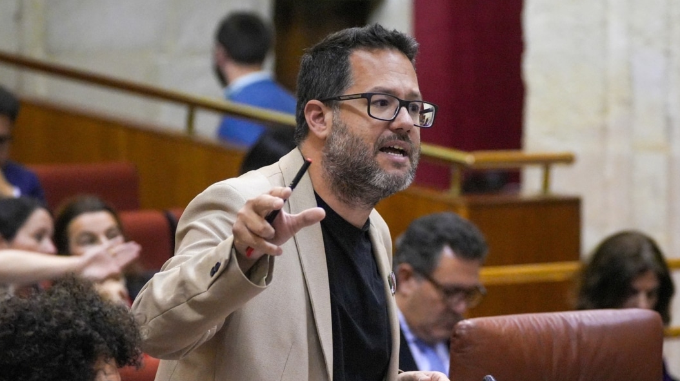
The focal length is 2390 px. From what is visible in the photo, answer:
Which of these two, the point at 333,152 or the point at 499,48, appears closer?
the point at 333,152

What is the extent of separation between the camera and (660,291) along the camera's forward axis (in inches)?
263

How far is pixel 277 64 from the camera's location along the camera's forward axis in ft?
48.2

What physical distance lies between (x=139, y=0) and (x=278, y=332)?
10158 mm

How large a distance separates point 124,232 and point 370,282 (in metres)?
3.21

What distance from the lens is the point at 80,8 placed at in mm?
13256

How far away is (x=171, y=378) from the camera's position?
11.9ft

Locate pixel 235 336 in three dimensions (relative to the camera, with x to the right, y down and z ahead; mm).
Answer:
(-151, 212, 3460)

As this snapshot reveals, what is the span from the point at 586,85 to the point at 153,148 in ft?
6.63

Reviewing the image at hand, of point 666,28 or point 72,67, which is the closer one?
point 666,28

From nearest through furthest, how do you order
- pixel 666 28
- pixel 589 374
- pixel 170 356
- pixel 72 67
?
pixel 170 356
pixel 589 374
pixel 666 28
pixel 72 67

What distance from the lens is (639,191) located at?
10.4 metres

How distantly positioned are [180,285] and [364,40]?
73 centimetres

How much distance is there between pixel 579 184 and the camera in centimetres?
1076

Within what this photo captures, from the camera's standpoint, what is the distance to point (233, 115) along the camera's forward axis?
9997mm

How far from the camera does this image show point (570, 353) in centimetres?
506

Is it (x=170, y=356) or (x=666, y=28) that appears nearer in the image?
(x=170, y=356)

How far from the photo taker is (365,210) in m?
3.82

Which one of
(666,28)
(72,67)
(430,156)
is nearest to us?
(430,156)

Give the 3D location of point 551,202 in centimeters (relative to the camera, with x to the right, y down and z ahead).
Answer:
(76, 4, 862)

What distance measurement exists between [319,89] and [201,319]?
0.74 metres

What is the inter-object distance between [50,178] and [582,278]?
3.23 m

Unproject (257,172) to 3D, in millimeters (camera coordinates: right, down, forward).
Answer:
(-129, -28, 3758)
